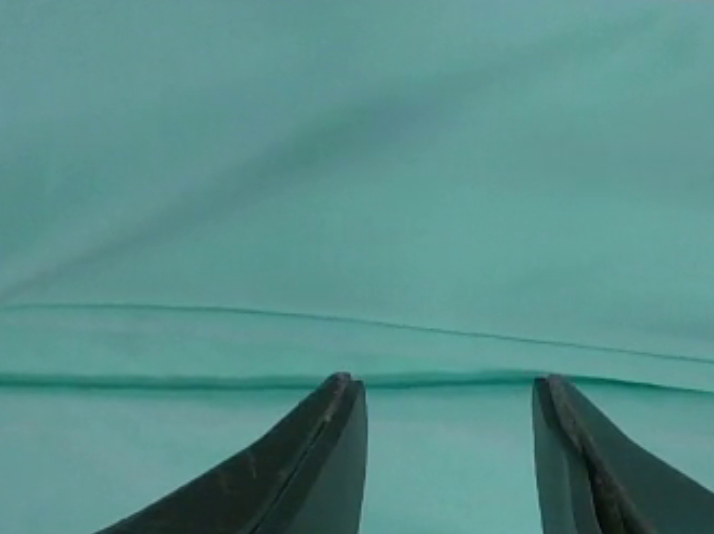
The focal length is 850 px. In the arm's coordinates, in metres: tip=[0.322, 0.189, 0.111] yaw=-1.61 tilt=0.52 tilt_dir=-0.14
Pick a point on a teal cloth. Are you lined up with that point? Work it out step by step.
Teal cloth: at (70, 182)
Where the gripper would land: (429, 228)
Error right in the picture ≈ -0.099 m
Error up in the picture ≈ 0.016 m
Picture right, in the arm's axes = (cos(yaw), sin(yaw)) = (cos(-1.61), sin(-1.61)) = (-0.039, -0.999)
Picture up, in the arm's axes = (-sin(yaw), cos(yaw)) = (0.999, -0.039)
Move = error right × picture right + error up × picture up = -0.099 × (-0.039, -0.999) + 0.016 × (0.999, -0.039) = (0.020, 0.098) m
Goal = tip + move = (0.322, 0.189) + (0.020, 0.098) = (0.342, 0.287) m
Distance to move = √(0.020² + 0.098²) = 0.100 m
Lined up (within 0.02 m)? 0.100 ≥ 0.02, so no
